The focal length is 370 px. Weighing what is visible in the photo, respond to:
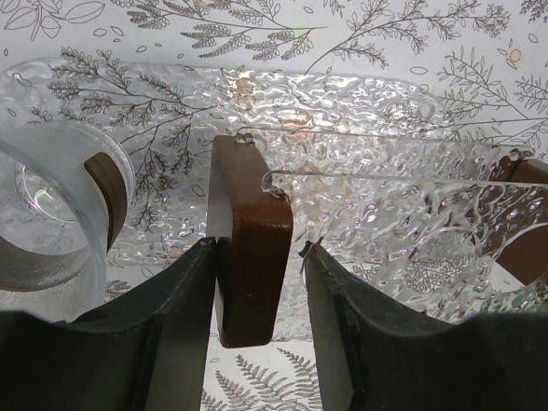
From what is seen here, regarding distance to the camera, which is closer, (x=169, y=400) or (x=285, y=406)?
(x=169, y=400)

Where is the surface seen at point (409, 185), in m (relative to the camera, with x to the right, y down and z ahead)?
(0.051, -0.007, 0.139)

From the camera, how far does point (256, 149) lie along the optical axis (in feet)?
0.53

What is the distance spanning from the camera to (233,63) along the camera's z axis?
20.0cm

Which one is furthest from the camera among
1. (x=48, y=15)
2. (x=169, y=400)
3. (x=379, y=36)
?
(x=379, y=36)

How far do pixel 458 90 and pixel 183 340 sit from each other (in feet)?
0.73

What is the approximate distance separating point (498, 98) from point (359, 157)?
0.356 feet

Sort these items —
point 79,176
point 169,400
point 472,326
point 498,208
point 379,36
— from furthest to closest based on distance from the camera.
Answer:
point 379,36, point 498,208, point 79,176, point 169,400, point 472,326

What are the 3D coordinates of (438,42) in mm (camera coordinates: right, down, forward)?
(97, -96, 216)

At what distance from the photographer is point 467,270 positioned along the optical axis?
0.531 ft

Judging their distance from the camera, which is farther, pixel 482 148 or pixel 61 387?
pixel 482 148

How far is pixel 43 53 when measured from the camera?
0.18 meters

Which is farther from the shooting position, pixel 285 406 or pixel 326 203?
pixel 285 406

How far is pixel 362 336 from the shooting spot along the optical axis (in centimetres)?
6.4

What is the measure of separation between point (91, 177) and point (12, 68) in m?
0.10

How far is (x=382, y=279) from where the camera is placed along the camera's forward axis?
0.15m

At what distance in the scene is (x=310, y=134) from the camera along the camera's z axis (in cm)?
19.1

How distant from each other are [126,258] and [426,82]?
0.697 feet

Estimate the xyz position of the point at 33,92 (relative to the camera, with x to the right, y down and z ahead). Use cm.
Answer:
(-12.6, -5.9, 18.6)

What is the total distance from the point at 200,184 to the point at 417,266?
0.415 ft

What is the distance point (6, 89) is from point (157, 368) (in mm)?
190

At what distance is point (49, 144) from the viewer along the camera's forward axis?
0.405 feet

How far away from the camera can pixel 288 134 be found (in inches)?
7.44
